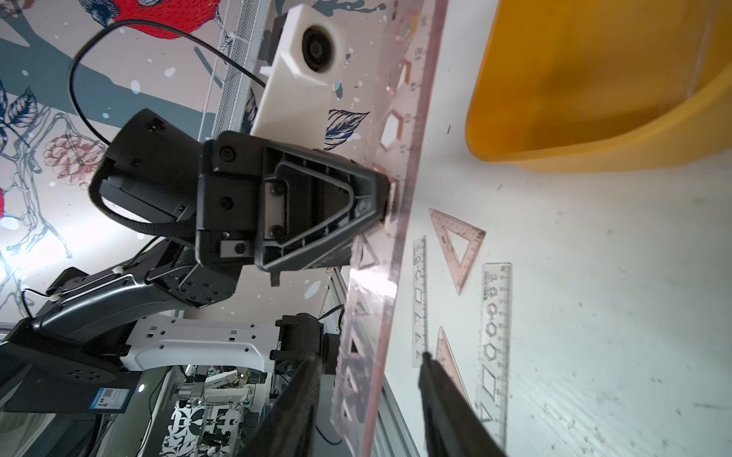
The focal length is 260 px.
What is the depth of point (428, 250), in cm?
34.3
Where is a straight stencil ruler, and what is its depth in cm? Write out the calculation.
Position in the image: (494, 340)
Edges: (479, 355), (508, 356)
Size in pixels = √((508 − 479)² + (356 − 355)²) = 29 px
Actual size ≈ 2.6 cm
Distance = focal length × actual size ÷ size in pixels = 260 × 2.6 ÷ 29 = 23.3 cm
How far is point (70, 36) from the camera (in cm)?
45.7
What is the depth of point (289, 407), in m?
0.069
